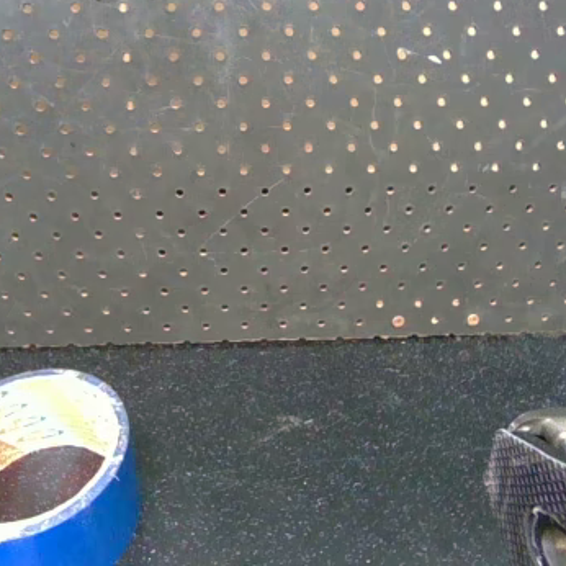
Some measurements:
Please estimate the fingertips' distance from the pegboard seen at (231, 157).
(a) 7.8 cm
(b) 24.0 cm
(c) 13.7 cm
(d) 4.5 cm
b
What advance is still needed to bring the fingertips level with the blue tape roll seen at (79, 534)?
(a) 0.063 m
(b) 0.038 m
a
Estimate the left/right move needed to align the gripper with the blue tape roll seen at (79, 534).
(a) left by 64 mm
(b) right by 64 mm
a
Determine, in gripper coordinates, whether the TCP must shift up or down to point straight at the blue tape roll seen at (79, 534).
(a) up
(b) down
b
